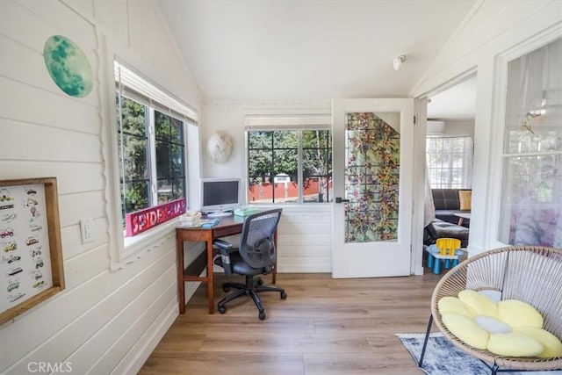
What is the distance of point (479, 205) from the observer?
184 centimetres

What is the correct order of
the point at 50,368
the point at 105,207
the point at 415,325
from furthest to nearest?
the point at 415,325, the point at 105,207, the point at 50,368

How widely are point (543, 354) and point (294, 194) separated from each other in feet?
7.86

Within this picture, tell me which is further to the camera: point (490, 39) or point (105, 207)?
point (490, 39)

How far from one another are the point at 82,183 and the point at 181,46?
1611 mm

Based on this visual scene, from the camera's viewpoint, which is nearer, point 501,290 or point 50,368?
point 50,368

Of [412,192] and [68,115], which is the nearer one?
[68,115]

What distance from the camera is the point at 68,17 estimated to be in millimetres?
1106

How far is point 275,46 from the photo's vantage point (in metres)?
2.26

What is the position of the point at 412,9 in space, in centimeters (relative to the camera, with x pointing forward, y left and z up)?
(193, -99, 134)

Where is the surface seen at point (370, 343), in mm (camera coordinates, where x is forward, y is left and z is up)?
(1848, -644, -1129)

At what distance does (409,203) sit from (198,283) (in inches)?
98.4

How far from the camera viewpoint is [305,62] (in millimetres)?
2461

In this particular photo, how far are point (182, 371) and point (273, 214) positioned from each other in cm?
130

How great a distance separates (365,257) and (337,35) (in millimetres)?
2271

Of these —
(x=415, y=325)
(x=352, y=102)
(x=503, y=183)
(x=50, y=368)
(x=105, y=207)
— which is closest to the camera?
(x=50, y=368)

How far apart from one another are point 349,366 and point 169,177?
84.0 inches

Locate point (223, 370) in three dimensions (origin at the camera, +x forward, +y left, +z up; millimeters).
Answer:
(1626, 366, -1161)

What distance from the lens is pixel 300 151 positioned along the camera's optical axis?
10.3 ft

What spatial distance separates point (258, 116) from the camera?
307 centimetres

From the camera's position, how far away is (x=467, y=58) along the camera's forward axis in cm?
199

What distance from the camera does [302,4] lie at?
6.20 ft

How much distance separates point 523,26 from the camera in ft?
4.91
